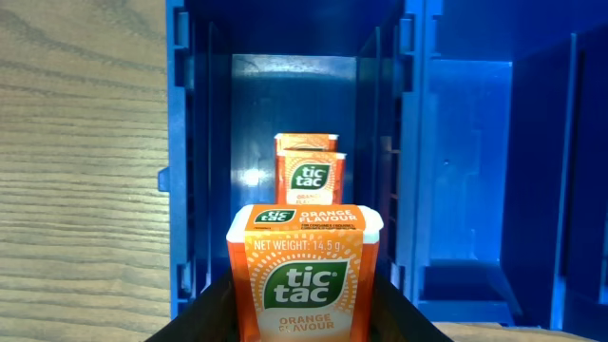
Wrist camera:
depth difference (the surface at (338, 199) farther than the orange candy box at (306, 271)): 8.6 cm
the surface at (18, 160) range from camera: 20.1 cm
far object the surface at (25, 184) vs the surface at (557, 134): the surface at (25, 184)
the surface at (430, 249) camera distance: 20.8 cm
